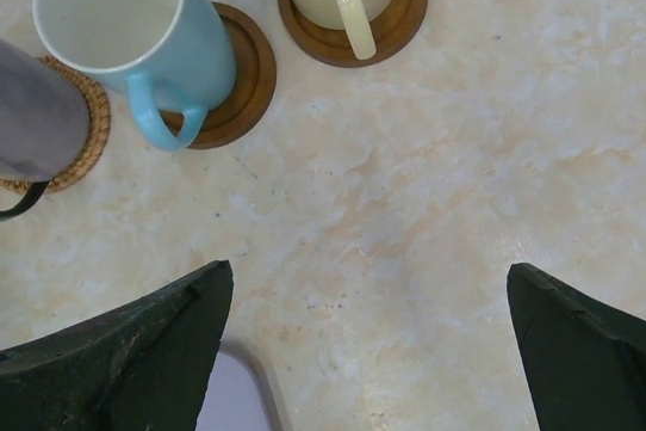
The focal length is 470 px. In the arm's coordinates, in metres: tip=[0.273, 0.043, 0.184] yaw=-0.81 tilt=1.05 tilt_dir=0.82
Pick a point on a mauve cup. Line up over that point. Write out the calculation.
Mauve cup: at (43, 109)
Going straight down, the gripper lands at: (400, 282)
Offset right in the picture ≈ -0.221 m
Offset up in the picture ≈ 0.106 m
Picture right, in the arm's axes = (cos(yaw), sin(yaw)) = (cos(-0.81), sin(-0.81)) = (0.689, -0.724)
Picture up, in the arm's axes = (-sin(yaw), cos(yaw)) = (0.724, 0.689)
Move = offset right * picture right + offset up * picture up = -0.221 * (0.689, -0.724) + 0.106 * (0.724, 0.689) = (-0.076, 0.233) m
New position = tip + move = (0.273, 0.043) + (-0.076, 0.233) = (0.197, 0.276) m
Distance to move = sqrt((-0.076)^2 + 0.233^2) = 0.245 m
Lined up already (within 0.02 m)? 0.245 >= 0.02, so no
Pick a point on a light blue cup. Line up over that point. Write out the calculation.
Light blue cup: at (123, 13)
Going straight down, the gripper lands at: (400, 282)
Offset right in the picture ≈ -0.167 m
Offset up in the picture ≈ 0.162 m
Picture right, in the arm's axes = (cos(yaw), sin(yaw)) = (cos(-0.81), sin(-0.81)) = (0.689, -0.724)
Picture up, in the arm's axes = (-sin(yaw), cos(yaw)) = (0.724, 0.689)
Move = offset right * picture right + offset up * picture up = -0.167 * (0.689, -0.724) + 0.162 * (0.724, 0.689) = (0.002, 0.233) m
New position = tip + move = (0.273, 0.043) + (0.002, 0.233) = (0.275, 0.276) m
Distance to move = sqrt(0.002^2 + 0.233^2) = 0.233 m
Lined up already (within 0.02 m)? 0.233 >= 0.02, so no
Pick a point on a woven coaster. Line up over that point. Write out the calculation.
Woven coaster: at (93, 93)
Going straight down, the gripper lands at: (400, 282)
Offset right in the picture ≈ -0.228 m
Offset up in the picture ≈ 0.139 m
Picture right, in the arm's axes = (cos(yaw), sin(yaw)) = (cos(-0.81), sin(-0.81)) = (0.689, -0.724)
Picture up, in the arm's axes = (-sin(yaw), cos(yaw)) = (0.724, 0.689)
Move = offset right * picture right + offset up * picture up = -0.228 * (0.689, -0.724) + 0.139 * (0.724, 0.689) = (-0.056, 0.261) m
New position = tip + move = (0.273, 0.043) + (-0.056, 0.261) = (0.217, 0.304) m
Distance to move = sqrt((-0.056)^2 + 0.261^2) = 0.267 m
Lined up already (within 0.02 m)? 0.267 >= 0.02, so no
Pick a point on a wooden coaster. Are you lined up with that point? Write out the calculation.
Wooden coaster: at (229, 121)
Going straight down, the gripper lands at: (400, 282)
Offset right in the picture ≈ -0.119 m
Offset up in the picture ≈ 0.112 m
Picture right, in the arm's axes = (cos(yaw), sin(yaw)) = (cos(-0.81), sin(-0.81)) = (0.689, -0.724)
Picture up, in the arm's axes = (-sin(yaw), cos(yaw)) = (0.724, 0.689)
Move = offset right * picture right + offset up * picture up = -0.119 * (0.689, -0.724) + 0.112 * (0.724, 0.689) = (-0.001, 0.163) m
New position = tip + move = (0.273, 0.043) + (-0.001, 0.163) = (0.272, 0.206) m
Distance to move = sqrt((-0.001)^2 + 0.163^2) = 0.163 m
Lined up (within 0.02 m)? 0.163 >= 0.02, so no
